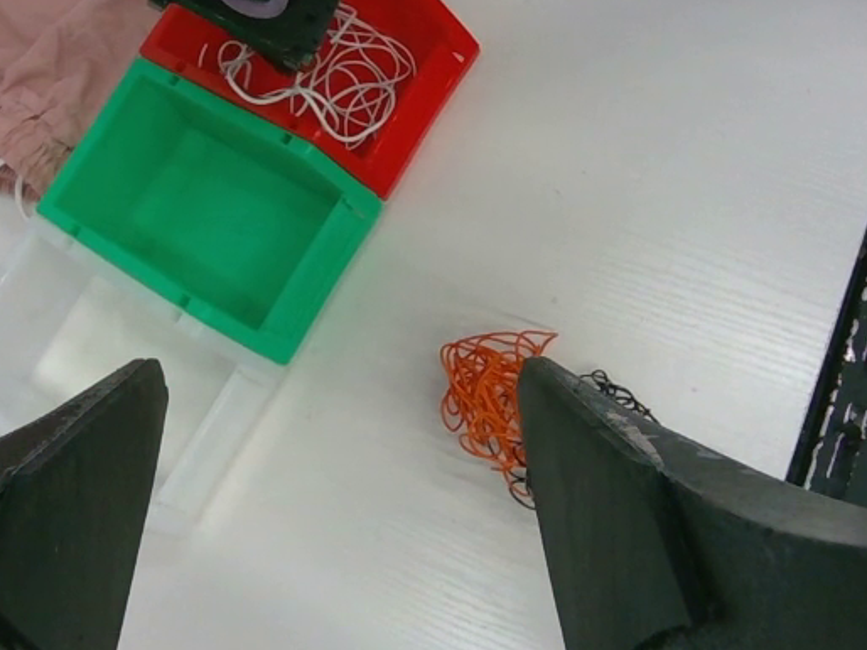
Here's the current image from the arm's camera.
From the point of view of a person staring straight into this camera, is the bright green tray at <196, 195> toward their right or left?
right
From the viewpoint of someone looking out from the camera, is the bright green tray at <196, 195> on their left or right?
left
